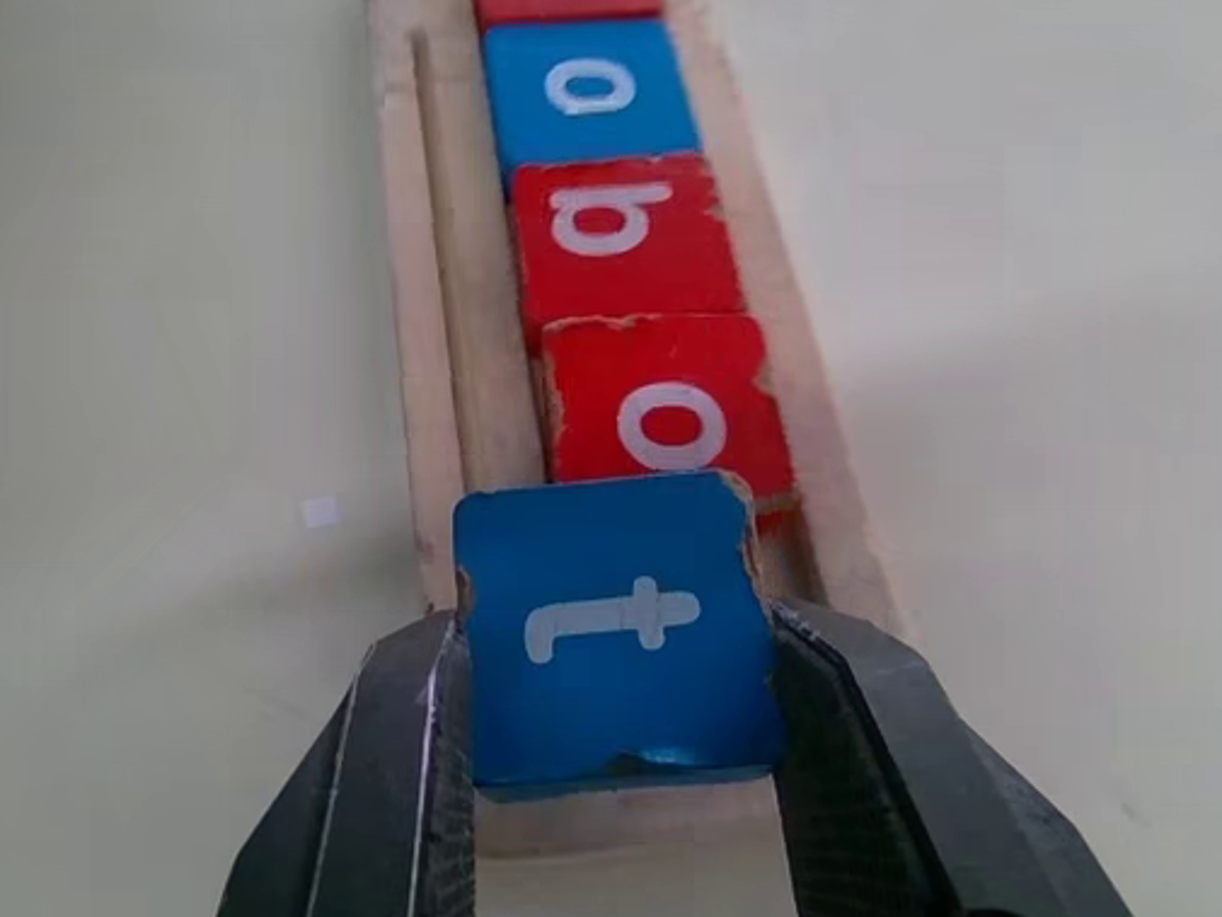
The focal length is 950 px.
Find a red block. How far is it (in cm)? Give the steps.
Position in the image: (623, 238)
Endpoints: (518, 259), (725, 223)
Size in the image = sqrt((725 - 518)**2 + (259 - 223)**2) = 210 px
Actual size ~ 3.3 cm
Depth = focal length * actual size / size in the image = 950 * 3.3 / 210 = 14.9 cm
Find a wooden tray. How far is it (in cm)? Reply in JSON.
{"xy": [468, 383], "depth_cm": 14.1}
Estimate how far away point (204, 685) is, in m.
0.13
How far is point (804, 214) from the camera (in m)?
0.16
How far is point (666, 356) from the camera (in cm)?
13.6
